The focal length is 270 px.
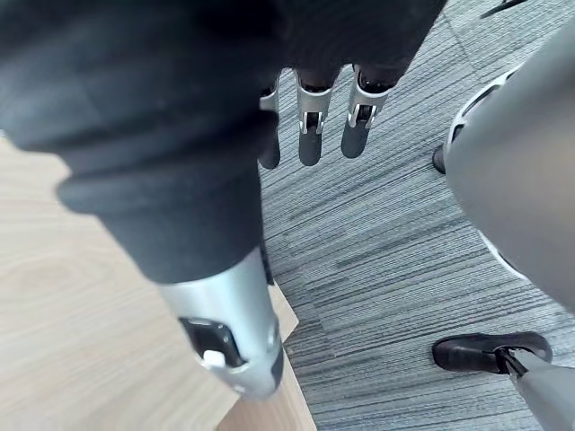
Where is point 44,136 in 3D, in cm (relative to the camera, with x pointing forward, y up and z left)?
(4.1, 1.3, 3.5)

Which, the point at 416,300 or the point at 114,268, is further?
the point at 416,300

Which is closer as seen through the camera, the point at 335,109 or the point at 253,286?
the point at 253,286

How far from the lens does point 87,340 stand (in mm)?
290

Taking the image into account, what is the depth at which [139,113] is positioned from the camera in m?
0.04

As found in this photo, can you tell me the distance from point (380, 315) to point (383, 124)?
40.2cm

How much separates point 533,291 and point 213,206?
64.9 cm

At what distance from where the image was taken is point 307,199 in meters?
0.63

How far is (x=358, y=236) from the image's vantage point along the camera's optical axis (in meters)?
0.59

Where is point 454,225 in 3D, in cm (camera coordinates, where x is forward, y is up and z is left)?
(52.2, -0.1, -33.5)

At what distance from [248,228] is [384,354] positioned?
2.108ft

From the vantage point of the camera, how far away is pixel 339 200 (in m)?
0.60

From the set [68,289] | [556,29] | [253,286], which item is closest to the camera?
[253,286]

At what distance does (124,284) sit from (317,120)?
13.23 inches

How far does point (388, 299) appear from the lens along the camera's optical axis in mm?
578

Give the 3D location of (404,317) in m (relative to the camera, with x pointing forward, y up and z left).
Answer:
(0.568, -0.192, -0.261)

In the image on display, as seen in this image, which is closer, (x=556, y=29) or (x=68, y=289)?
(x=68, y=289)

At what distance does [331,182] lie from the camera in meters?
0.61

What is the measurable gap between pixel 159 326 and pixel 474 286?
55.4 centimetres

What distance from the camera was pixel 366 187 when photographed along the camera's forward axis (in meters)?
0.58

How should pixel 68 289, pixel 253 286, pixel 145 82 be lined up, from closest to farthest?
pixel 145 82 < pixel 253 286 < pixel 68 289

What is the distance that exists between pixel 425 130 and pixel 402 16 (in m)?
0.54

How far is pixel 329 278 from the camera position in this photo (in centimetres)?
62.5
